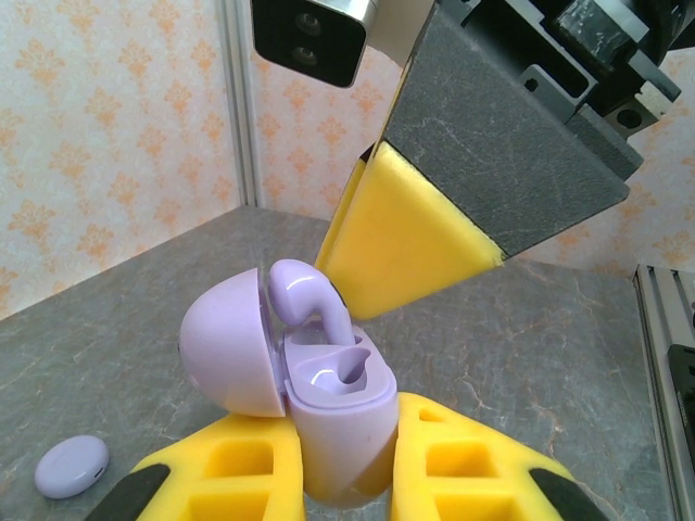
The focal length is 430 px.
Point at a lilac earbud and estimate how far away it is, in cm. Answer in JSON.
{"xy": [310, 295], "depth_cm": 8.9}
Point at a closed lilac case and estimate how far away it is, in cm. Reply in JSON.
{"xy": [72, 467], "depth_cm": 32.2}
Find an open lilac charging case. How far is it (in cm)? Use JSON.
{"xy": [339, 407], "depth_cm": 7.0}
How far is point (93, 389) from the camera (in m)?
0.420
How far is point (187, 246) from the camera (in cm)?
71.3
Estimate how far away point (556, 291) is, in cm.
57.6
